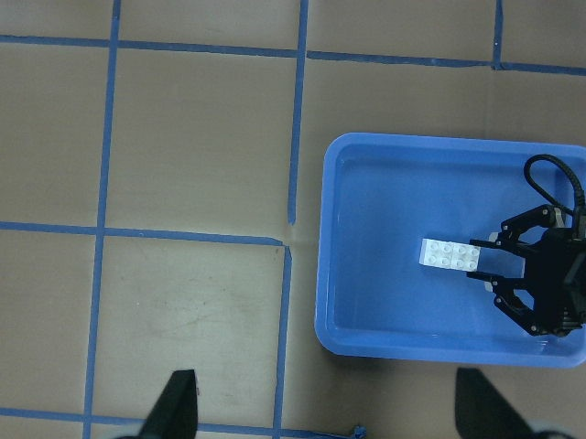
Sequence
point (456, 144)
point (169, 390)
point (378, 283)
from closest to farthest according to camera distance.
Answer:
point (169, 390) < point (456, 144) < point (378, 283)

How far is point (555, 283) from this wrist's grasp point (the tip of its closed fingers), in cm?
32.7

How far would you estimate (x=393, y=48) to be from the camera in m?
0.537

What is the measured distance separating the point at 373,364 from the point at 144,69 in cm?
47.4

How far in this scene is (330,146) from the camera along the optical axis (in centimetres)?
50.2

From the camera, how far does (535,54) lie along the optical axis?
534 millimetres

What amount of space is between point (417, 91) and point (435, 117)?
0.041m

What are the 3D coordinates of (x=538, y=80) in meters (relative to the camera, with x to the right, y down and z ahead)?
(0.306, -0.175, 0.534)

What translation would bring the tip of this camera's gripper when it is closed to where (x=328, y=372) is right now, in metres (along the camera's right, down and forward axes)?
(0.027, 0.135, 0.373)

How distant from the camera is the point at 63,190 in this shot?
1.774 ft

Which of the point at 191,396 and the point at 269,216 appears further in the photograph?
the point at 269,216

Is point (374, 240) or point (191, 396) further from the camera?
point (374, 240)

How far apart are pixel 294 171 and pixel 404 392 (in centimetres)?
31.1

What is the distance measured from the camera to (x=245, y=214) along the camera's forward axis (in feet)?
1.762

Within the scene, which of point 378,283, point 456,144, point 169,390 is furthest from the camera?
point 378,283

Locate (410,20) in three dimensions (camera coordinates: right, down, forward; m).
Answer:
(0.144, -0.252, 0.537)

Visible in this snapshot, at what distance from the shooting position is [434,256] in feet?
1.683

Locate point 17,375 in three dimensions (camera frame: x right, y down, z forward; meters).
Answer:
(-0.357, 0.201, 0.539)

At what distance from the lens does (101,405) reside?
1.762 ft

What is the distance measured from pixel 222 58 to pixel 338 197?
0.230 meters

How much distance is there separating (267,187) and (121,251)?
0.203 metres

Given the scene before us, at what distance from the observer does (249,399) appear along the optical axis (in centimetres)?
53.4

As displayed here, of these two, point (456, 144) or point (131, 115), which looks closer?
point (456, 144)

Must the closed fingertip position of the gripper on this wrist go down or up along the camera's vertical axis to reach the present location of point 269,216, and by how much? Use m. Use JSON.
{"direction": "up", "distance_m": 0.062}

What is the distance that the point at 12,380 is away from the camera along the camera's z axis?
0.539m

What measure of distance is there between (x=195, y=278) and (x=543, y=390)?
0.460 m

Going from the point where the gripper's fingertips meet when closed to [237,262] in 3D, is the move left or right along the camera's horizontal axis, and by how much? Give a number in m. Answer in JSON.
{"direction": "left", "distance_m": 0.087}
